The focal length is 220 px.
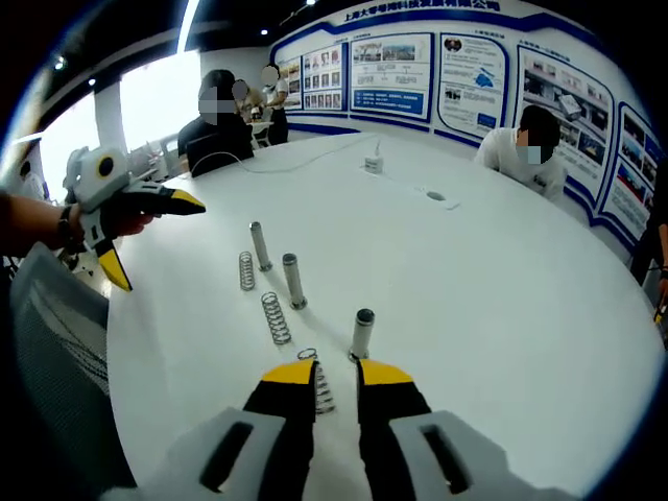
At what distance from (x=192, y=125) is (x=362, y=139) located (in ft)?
2.70

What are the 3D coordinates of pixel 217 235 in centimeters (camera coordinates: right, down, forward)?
(-18.3, -3.4, 29.9)

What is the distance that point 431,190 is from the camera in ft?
1.42

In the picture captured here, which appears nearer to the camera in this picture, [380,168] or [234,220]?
[234,220]

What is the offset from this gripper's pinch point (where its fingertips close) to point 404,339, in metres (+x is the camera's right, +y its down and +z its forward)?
(0.054, 0.009, 0.051)

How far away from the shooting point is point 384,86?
1.90 meters

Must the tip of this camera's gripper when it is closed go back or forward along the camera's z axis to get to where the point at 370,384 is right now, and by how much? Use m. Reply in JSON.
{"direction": "back", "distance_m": 0.045}

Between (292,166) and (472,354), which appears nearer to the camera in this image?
(472,354)

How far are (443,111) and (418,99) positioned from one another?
12.05 inches

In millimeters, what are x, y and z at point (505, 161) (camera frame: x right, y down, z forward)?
(788, -455, 737)

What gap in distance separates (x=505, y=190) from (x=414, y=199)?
1.327 feet

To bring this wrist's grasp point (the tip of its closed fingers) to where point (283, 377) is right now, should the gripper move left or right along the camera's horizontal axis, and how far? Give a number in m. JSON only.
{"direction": "left", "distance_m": 0.027}

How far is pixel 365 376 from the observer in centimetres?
8.9

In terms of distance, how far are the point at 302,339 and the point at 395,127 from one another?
2606mm

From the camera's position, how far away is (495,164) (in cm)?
79.8

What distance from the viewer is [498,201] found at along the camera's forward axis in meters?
0.43

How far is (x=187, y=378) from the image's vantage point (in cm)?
13.6

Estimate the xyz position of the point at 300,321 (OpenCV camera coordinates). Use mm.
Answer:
(-34, 58, 191)

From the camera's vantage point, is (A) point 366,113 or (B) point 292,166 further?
(A) point 366,113

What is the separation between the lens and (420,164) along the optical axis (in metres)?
0.60

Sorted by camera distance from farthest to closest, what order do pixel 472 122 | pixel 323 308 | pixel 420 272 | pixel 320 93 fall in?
1. pixel 320 93
2. pixel 472 122
3. pixel 420 272
4. pixel 323 308

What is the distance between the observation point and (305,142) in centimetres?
81.1

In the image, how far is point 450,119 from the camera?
159.8 cm

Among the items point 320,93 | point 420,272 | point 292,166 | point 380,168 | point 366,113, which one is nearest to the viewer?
point 420,272

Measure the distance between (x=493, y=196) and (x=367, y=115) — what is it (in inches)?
97.72

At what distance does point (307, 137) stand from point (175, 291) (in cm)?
395.2

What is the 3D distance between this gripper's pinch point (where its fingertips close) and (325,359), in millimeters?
45
